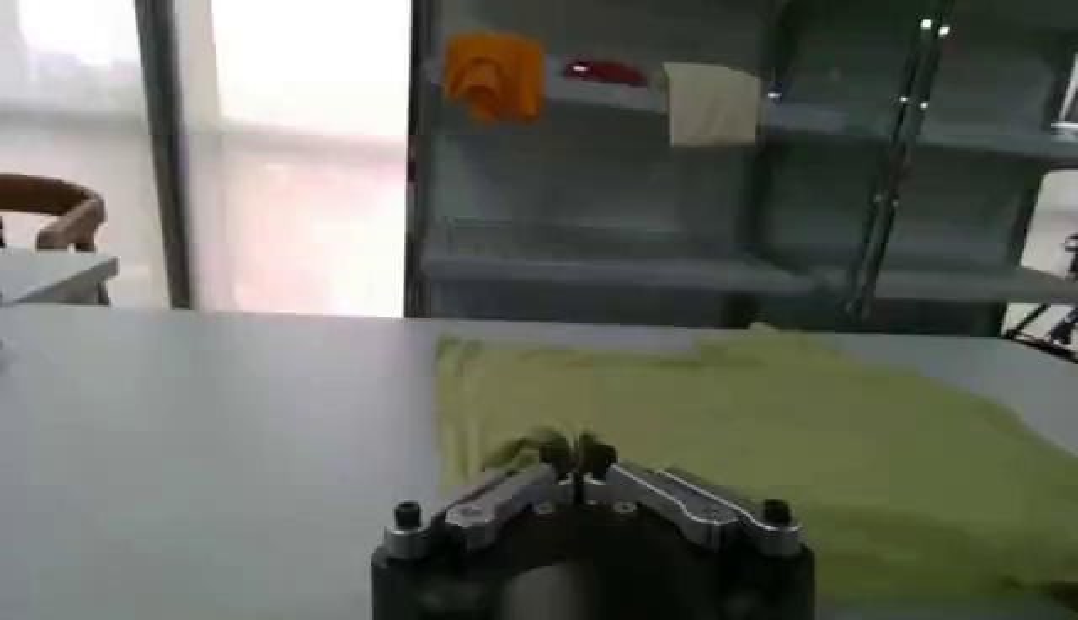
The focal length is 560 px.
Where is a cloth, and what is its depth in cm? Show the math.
Position in the image: (492, 69)
Edges: (443, 76), (541, 76)
Apparent size = 541 - 443 = 98 px
Physical size ≈ 18.4 cm
Distance = focal length × physical size / apparent size = 560 × 18.4 / 98 = 105.1 cm
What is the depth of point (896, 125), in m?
1.110
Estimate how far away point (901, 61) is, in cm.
113.2
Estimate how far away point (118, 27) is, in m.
1.447
